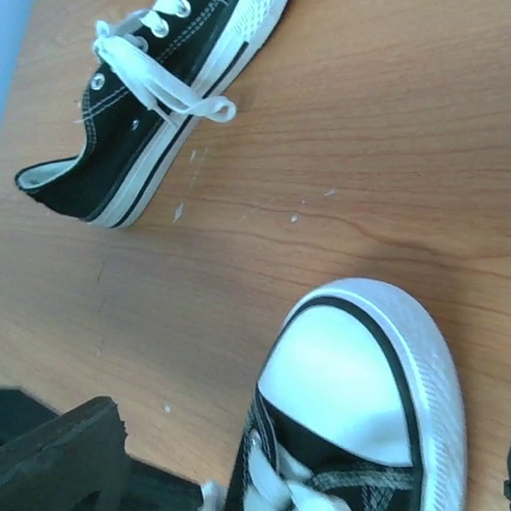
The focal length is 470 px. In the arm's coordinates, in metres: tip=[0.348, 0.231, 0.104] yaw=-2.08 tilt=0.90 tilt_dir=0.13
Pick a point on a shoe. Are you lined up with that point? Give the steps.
Shoe: at (174, 54)
Going straight down, the gripper lands at: (460, 411)
Offset right in the picture ~ -0.151 m
Offset up in the picture ~ 0.194 m
Picture right, in the arm's axes = (cos(yaw), sin(yaw)) = (cos(-2.08), sin(-2.08)) = (-0.487, -0.873)
Picture up, in the arm's axes = (-sin(yaw), cos(yaw)) = (0.873, -0.487)
Move = offset right * picture right + offset up * picture up = -0.151 * (-0.487, -0.873) + 0.194 * (0.873, -0.487) = (0.243, 0.037) m
Target = tip + move = (0.348, 0.231) + (0.243, 0.037) = (0.591, 0.268) m
Distance to move = sqrt(0.243**2 + 0.037**2) = 0.246 m
Lined up (within 0.02 m)? 0.246 >= 0.02, so no
